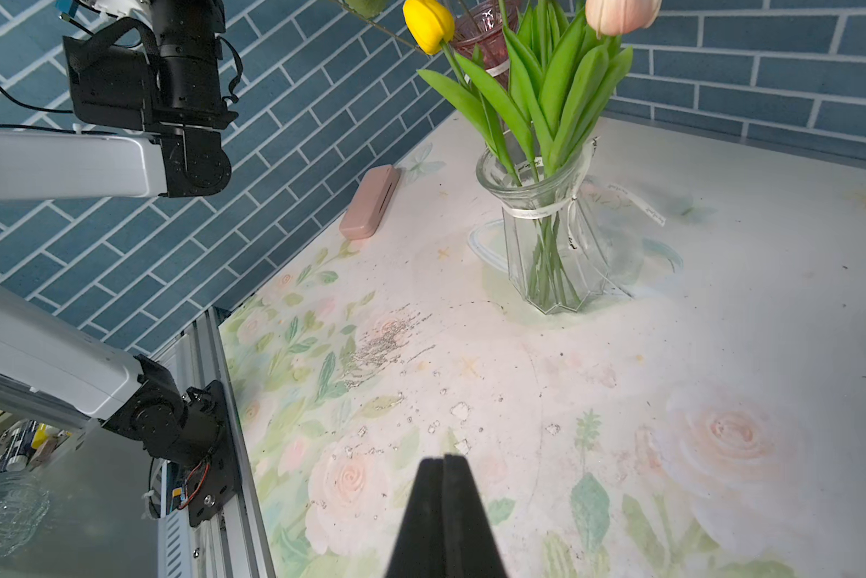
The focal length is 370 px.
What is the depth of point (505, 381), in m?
0.410
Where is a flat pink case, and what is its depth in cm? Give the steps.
Position in the image: (370, 200)
Edges: (351, 239), (389, 165)
Size in pixels = sqrt((389 - 351)**2 + (239 - 165)**2) = 83 px
Real size ~ 16.0 cm
Distance = focal length * real size / size in pixels = 370 * 16.0 / 83 = 71.3 cm
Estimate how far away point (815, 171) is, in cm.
40.2
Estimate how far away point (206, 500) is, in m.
0.467
